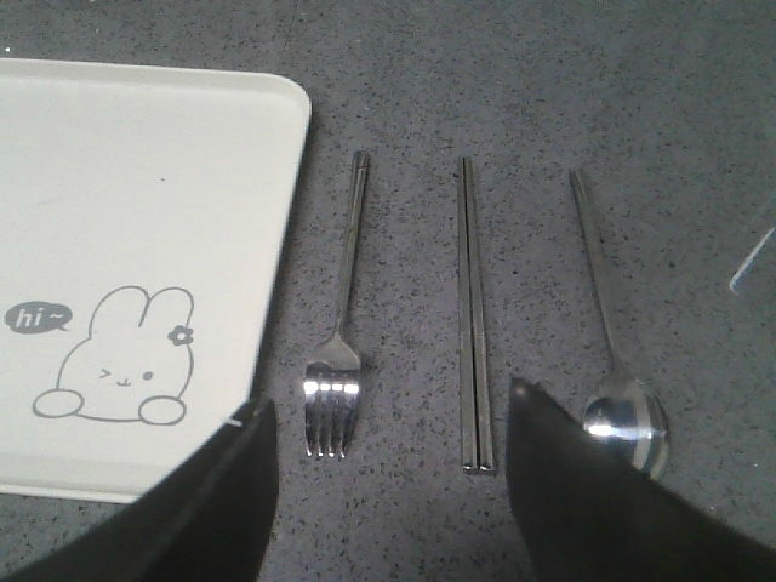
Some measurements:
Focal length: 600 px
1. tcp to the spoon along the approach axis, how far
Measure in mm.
131 millimetres
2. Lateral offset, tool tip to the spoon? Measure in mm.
Right by 104 millimetres
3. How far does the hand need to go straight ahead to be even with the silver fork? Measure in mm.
138 millimetres
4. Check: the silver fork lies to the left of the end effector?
Yes
